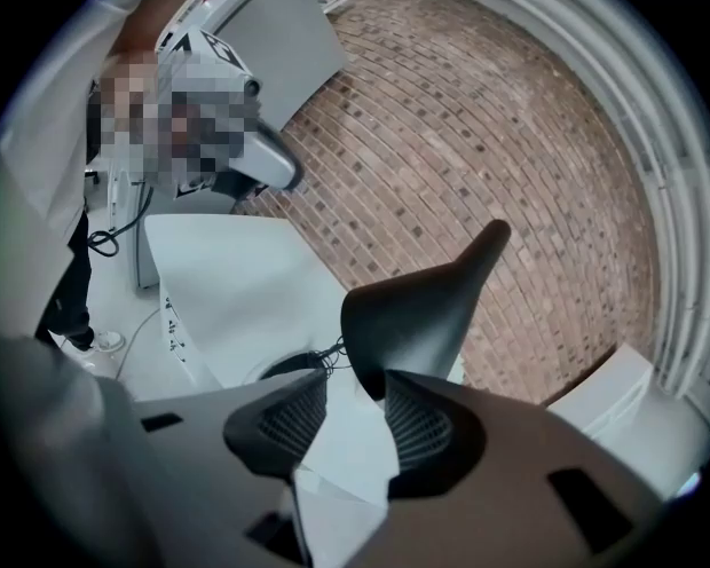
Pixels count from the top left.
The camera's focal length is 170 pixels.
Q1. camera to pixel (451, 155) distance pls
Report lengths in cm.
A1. 51.1

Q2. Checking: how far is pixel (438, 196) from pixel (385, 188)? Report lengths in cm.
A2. 20.8

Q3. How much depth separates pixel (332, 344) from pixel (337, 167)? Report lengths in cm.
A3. 11.9

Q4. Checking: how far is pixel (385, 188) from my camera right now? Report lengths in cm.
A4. 63.0

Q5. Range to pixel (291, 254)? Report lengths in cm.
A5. 66.0

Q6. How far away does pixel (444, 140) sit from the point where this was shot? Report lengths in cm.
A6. 50.0

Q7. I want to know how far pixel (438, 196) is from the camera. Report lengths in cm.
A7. 57.8

